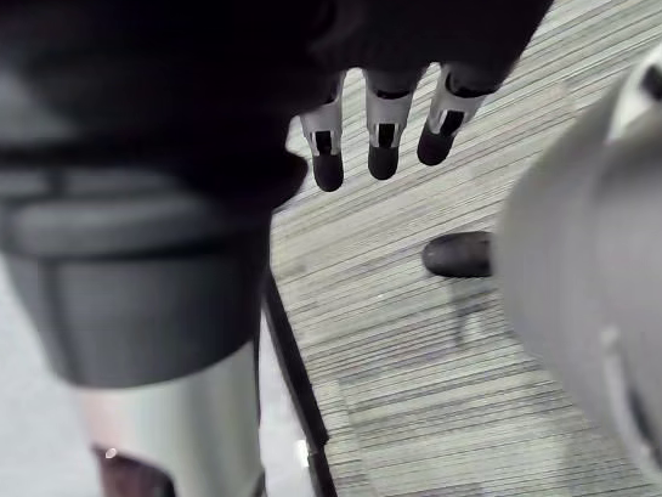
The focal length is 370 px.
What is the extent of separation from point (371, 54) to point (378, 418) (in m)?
0.626

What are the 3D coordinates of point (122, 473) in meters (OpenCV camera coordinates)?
(-0.039, 0.042, 0.069)

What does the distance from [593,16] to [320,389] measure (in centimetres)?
71.6

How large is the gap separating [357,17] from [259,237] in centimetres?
4.1

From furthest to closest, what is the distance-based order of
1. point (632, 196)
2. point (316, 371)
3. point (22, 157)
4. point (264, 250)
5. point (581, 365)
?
point (316, 371), point (581, 365), point (632, 196), point (264, 250), point (22, 157)

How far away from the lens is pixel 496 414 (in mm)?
547

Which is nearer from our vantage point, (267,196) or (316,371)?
(267,196)

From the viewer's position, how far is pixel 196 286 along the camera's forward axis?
0.056m

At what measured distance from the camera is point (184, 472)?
2.73 inches

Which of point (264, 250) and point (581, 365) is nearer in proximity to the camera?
point (264, 250)

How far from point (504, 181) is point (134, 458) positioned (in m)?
0.586

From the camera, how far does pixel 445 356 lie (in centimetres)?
57.2

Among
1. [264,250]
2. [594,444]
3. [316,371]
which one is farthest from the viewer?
[316,371]

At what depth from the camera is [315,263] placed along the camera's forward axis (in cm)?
66.1

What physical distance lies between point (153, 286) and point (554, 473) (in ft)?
2.189

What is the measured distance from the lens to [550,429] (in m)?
0.527

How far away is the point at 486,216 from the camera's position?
56.1 centimetres

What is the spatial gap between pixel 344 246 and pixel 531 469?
0.439m

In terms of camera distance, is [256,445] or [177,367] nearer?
[177,367]

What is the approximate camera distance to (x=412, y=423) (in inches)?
23.02

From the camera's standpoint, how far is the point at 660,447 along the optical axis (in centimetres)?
11.3

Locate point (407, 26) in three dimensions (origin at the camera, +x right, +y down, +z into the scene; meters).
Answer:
(0.015, -0.043, 0.070)

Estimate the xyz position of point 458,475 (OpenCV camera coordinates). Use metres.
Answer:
(0.194, 0.346, 0.556)
